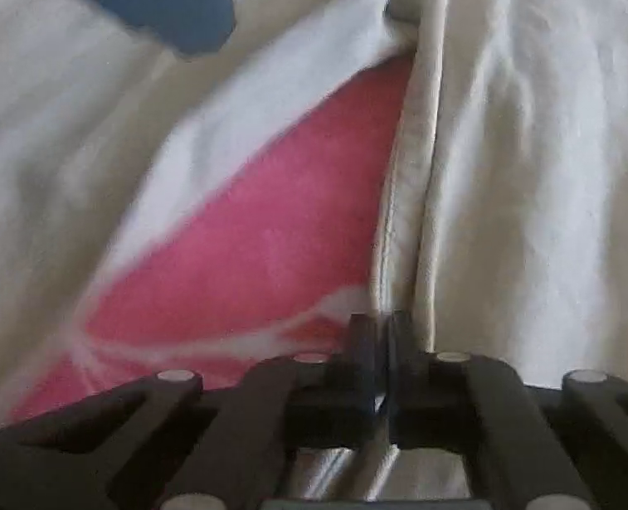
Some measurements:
direct distance the surface at x=606, y=446–the surface at x=608, y=407	9mm
lens-to-surface at x=608, y=407 distance	76mm
true distance the surface at x=448, y=363 to the surface at x=158, y=447	49mm
